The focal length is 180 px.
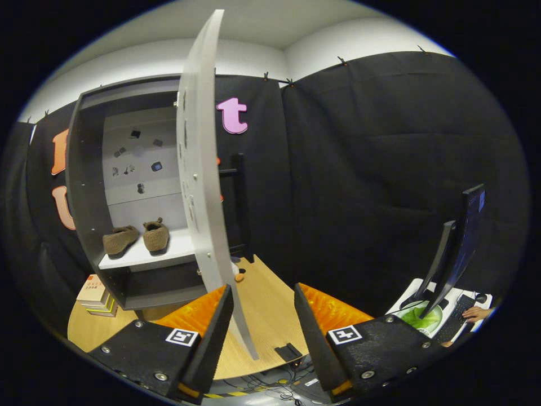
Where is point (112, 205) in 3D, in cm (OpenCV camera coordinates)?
(-63.9, 0.3, 54.8)

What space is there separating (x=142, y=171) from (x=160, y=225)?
0.946 ft

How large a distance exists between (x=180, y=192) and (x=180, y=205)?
6.2 cm

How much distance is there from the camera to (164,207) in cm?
67.3

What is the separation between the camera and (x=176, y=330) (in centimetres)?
6.1

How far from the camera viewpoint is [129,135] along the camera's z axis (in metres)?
0.553

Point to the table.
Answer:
(267,304)

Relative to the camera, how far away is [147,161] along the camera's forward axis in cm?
61.5

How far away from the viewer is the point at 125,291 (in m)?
0.491

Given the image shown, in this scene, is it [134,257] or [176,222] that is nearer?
[134,257]

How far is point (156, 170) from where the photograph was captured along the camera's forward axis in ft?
2.101

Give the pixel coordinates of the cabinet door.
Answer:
(200, 169)

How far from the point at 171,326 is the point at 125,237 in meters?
0.590

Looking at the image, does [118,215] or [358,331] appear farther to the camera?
[118,215]

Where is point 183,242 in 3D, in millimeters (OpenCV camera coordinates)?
(-288, 148, 552)

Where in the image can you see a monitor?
[459,242]

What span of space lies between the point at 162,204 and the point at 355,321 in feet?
2.534

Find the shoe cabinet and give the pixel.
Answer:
[84, 186]

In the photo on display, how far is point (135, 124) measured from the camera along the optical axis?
0.558 m

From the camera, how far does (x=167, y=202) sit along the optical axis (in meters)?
0.677

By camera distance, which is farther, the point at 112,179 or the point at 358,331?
the point at 112,179
